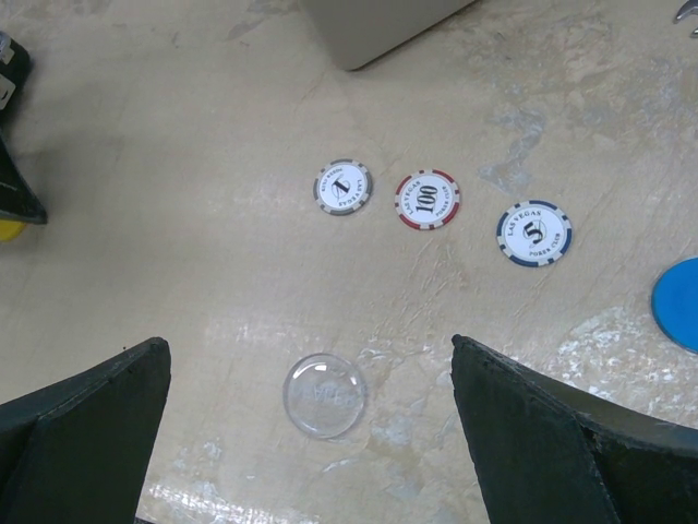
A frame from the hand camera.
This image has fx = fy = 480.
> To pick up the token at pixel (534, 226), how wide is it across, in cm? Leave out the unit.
3.9
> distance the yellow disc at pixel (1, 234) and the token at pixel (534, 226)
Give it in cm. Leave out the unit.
41.7
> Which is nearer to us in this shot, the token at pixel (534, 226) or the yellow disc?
token
